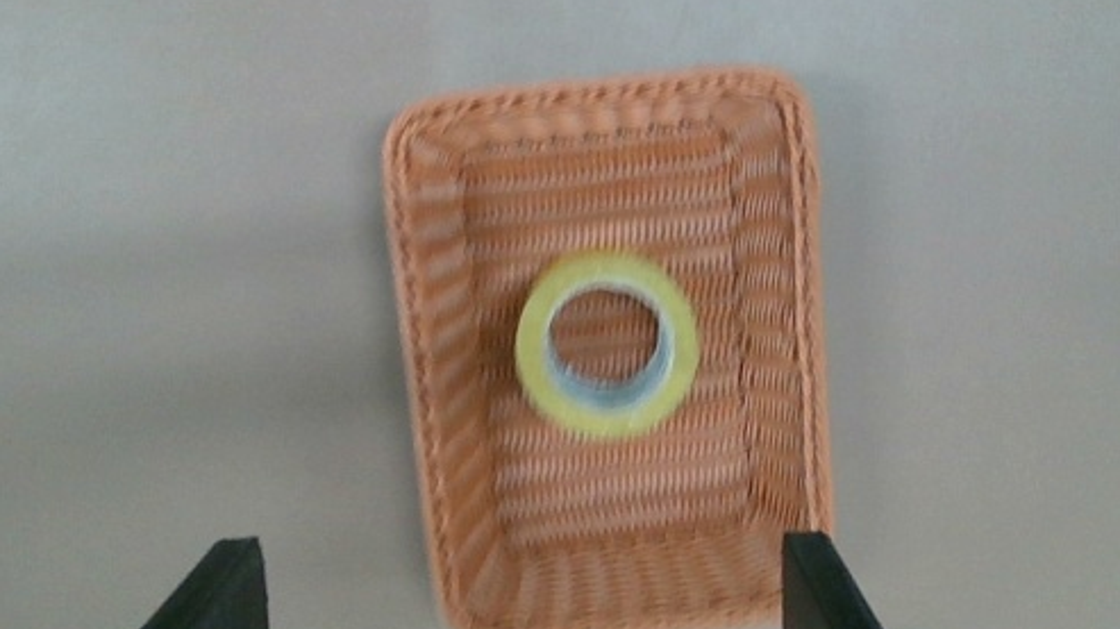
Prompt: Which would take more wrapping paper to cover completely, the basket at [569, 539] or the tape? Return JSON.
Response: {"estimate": "the basket"}

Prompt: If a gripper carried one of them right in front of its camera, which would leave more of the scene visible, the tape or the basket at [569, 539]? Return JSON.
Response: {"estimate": "the tape"}

